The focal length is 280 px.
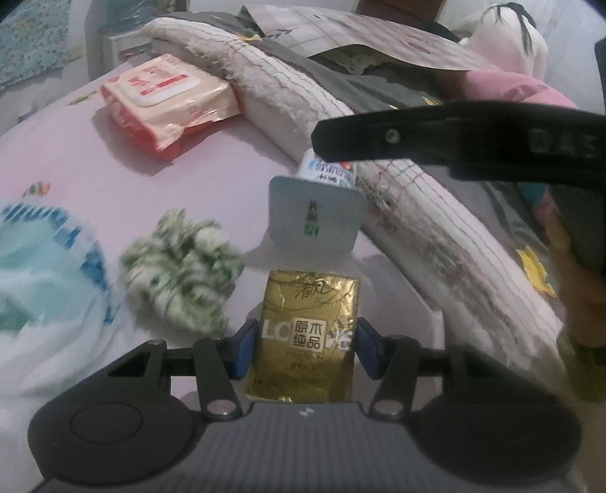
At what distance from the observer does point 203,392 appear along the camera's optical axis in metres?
0.066

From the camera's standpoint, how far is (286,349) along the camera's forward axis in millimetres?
123

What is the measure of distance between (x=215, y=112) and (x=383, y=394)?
0.955ft

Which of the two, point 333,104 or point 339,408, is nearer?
point 339,408

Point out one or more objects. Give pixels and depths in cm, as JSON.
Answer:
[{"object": "green-white scrunchie", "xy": [182, 266], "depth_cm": 16.7}, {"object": "rolled white blanket", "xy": [398, 190], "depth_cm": 21.6}, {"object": "white yogurt cup", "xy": [316, 209], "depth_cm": 18.5}, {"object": "pink bed sheet", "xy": [76, 175], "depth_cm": 22.0}, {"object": "gold tissue pack", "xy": [305, 334], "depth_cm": 12.5}]

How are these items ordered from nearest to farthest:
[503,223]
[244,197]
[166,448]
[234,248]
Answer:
[166,448] < [234,248] < [244,197] < [503,223]

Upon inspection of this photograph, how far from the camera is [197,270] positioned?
0.166m

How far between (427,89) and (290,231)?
0.443 m

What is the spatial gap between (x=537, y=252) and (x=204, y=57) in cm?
47.2

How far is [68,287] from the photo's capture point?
0.353 ft

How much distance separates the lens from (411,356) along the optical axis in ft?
0.283

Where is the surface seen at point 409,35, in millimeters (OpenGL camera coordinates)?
(261, 571, -526)

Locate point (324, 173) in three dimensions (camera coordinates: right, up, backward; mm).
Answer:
(11, 57, -184)

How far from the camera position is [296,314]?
12.9 centimetres

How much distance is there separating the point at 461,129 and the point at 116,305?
18.5 centimetres

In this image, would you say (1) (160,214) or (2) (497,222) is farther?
(2) (497,222)

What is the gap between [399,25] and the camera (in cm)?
59.0

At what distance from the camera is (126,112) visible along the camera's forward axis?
22.2cm
